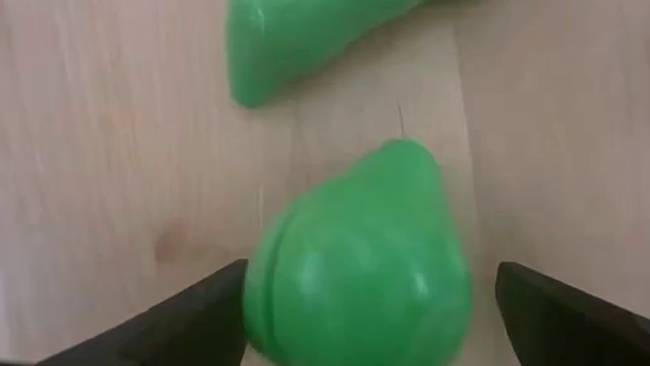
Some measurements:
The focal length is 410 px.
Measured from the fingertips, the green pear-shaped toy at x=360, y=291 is 3.3cm away.
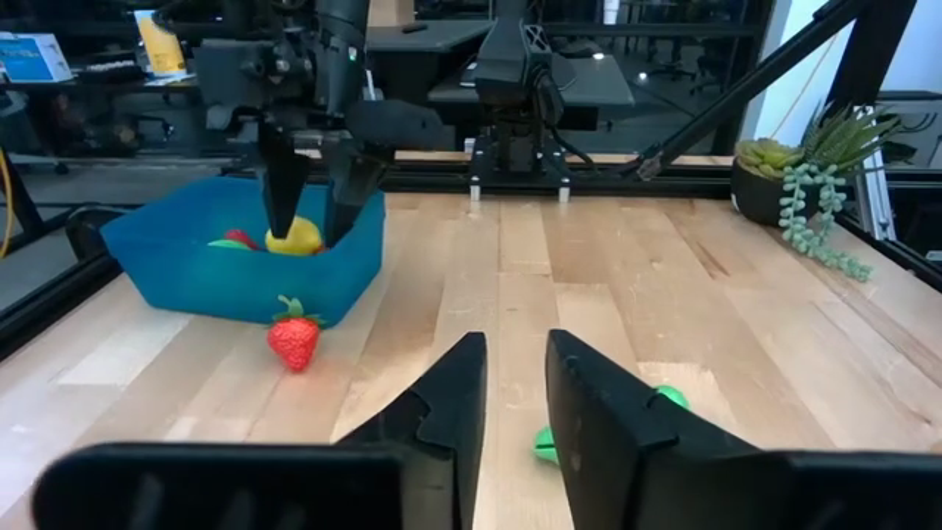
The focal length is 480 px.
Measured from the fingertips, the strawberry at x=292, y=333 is 23.3cm away.
